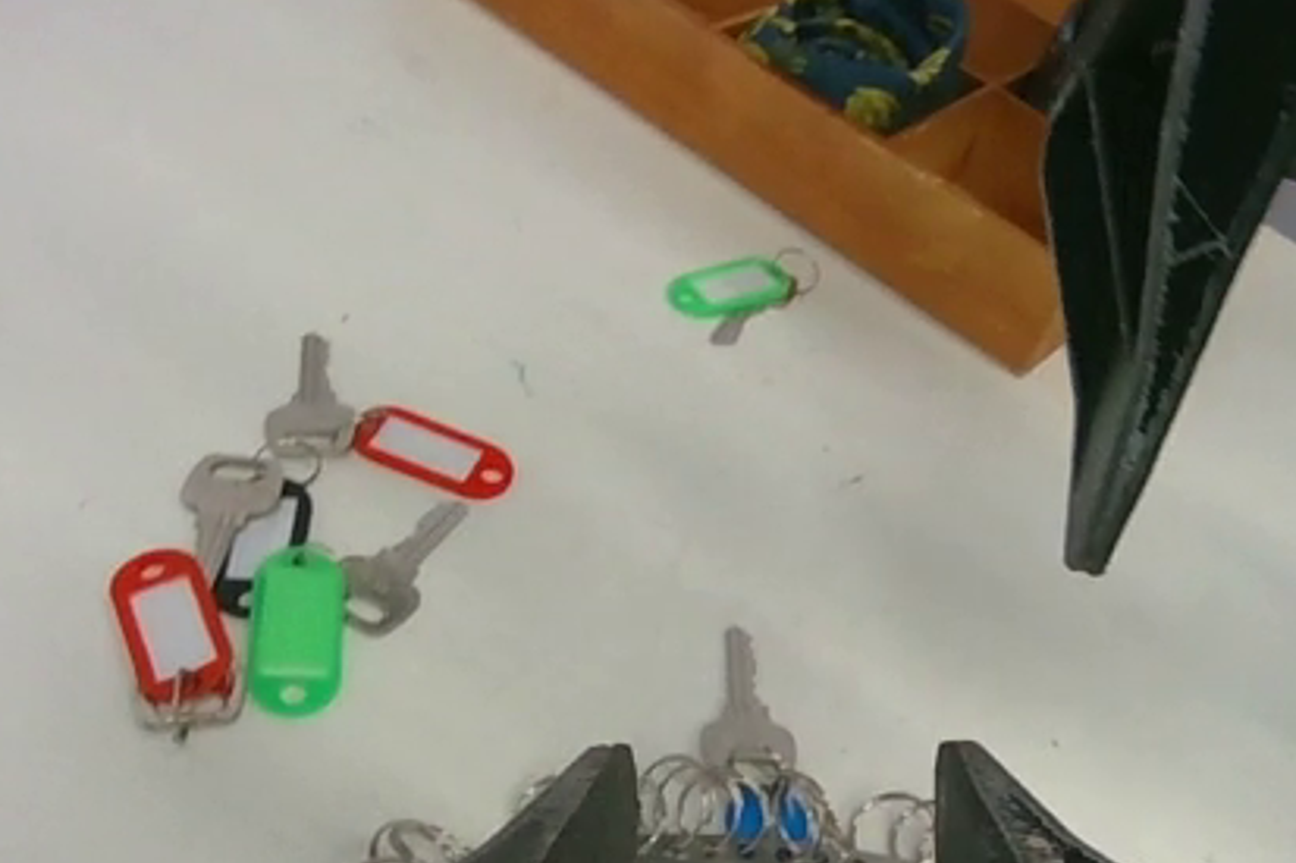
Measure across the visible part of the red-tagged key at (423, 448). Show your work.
Actual size ~ 4.7 cm
Opposite edges: (359, 423), (511, 484)
Apparent size = sqrt((511 - 359)**2 + (484 - 423)**2) = 164 px
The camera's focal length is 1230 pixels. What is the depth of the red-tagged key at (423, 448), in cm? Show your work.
Depth = focal length * actual size / apparent size = 1230 * 4.7 / 164 = 35.2 cm
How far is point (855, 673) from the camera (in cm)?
35.3
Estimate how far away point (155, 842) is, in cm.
26.9
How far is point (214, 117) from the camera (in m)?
0.431
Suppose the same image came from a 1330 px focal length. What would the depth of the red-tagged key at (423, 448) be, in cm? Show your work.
Depth = focal length * actual size / apparent size = 1330 * 4.7 / 164 = 38.1 cm
